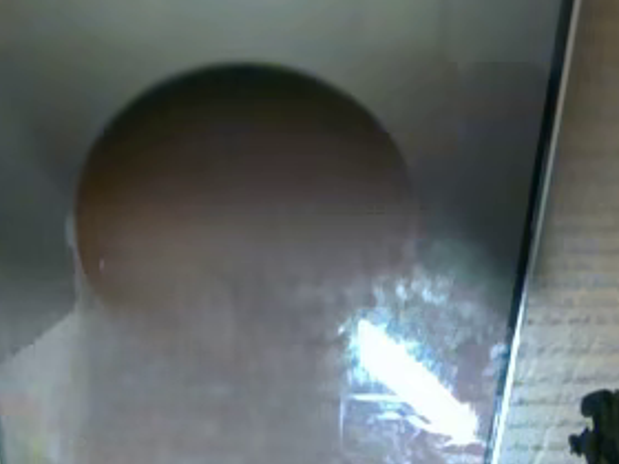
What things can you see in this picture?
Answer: A glossy panel with a dark edge, a rounded dark shape on it, a bright glare, a tan ridged surface and a small dark object.
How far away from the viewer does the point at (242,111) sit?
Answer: 9.6cm
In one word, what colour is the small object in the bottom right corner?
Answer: black
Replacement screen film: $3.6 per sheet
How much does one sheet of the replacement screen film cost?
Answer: $3.6
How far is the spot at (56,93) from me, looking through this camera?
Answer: 9.2cm
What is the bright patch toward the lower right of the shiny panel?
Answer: a glare of reflected light
